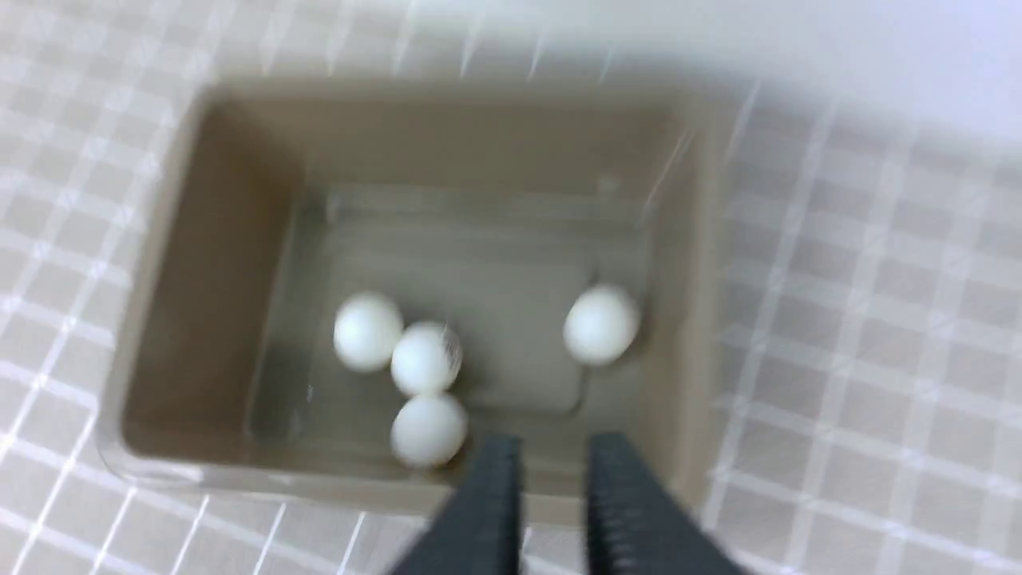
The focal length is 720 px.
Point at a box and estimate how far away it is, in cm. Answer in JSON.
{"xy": [469, 196], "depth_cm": 48.8}
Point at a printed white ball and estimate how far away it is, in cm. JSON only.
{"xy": [601, 324], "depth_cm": 42.6}
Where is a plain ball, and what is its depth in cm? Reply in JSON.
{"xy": [431, 422], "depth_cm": 41.8}
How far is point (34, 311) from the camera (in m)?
0.509
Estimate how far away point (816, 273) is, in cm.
45.9
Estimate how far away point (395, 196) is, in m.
0.492
